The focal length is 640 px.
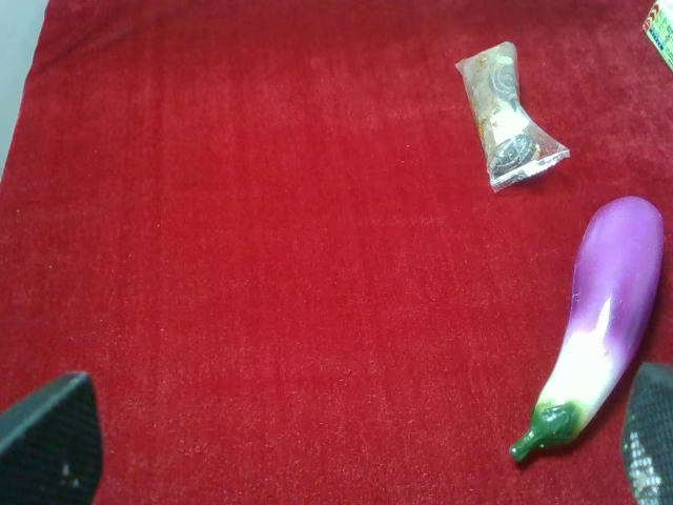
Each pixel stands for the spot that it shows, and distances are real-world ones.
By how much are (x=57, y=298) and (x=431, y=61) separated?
0.354 meters

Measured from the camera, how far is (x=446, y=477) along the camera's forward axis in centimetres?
36.1

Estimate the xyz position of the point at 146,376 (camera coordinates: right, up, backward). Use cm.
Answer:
(-11.5, -7.7, -39.1)

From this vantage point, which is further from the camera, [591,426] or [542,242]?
[542,242]

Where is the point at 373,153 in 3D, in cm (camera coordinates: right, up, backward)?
(3.0, 7.5, -49.5)

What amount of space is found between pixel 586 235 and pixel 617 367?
0.094 metres

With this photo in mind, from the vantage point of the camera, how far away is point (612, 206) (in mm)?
428

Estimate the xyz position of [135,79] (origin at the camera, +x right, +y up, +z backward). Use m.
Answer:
(-0.166, 0.141, -0.536)

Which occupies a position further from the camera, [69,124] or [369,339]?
[69,124]

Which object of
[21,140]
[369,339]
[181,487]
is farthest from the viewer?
[21,140]

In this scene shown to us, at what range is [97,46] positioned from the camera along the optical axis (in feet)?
1.829

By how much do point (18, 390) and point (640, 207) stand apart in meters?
0.405

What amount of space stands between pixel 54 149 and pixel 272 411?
27.0cm

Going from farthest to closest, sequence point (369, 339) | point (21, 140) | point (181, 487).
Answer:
point (21, 140) → point (369, 339) → point (181, 487)

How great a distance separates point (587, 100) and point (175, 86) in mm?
339

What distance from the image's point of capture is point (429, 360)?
400 millimetres

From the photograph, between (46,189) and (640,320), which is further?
(46,189)

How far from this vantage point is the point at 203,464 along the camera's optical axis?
362 millimetres

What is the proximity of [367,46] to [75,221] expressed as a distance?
28.6 cm

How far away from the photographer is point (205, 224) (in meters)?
0.455

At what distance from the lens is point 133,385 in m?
0.387

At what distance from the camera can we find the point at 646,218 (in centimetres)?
41.4

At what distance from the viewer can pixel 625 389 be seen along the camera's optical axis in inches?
15.32
